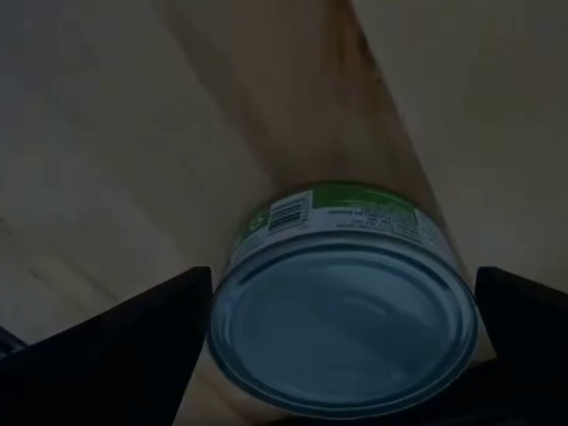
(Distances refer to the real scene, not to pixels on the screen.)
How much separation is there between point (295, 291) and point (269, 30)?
6.9 centimetres

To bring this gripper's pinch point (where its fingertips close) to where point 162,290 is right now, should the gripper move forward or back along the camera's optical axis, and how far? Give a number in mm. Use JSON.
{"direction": "back", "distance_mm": 21}

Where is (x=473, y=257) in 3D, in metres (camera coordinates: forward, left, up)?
(0.131, -0.067, -0.016)

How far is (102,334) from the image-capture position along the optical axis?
2.60 inches

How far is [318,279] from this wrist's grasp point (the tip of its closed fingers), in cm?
1.0

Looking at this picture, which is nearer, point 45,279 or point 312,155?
point 312,155

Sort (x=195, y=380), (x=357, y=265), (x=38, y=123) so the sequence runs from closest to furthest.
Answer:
1. (x=357, y=265)
2. (x=38, y=123)
3. (x=195, y=380)

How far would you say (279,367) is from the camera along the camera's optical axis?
120 mm

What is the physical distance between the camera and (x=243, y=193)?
0.127m

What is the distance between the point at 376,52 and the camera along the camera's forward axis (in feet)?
0.323

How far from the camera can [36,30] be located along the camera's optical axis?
0.346 ft

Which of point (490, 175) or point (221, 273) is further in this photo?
point (221, 273)

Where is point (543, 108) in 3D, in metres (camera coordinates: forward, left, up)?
(0.101, -0.072, 0.029)

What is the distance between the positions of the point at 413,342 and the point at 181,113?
9.6 centimetres

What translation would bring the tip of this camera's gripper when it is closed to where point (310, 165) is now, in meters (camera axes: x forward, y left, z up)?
(0.010, 0.009, 0.034)

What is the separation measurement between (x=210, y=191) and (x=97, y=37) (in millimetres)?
52

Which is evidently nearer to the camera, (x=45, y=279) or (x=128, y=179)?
(x=128, y=179)

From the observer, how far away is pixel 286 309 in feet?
0.357

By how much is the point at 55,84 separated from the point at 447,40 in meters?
0.109

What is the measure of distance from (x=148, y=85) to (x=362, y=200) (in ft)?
0.227

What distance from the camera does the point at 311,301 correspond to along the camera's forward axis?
107 mm

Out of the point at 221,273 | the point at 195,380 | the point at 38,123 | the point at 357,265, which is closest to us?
the point at 357,265

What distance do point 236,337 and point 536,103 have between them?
0.109m

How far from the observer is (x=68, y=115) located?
11.8 cm

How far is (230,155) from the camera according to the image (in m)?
0.120

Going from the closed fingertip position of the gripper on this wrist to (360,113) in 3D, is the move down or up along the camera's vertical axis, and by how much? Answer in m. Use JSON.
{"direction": "up", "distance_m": 0.047}

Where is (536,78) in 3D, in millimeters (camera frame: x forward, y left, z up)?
(97, -67, 36)
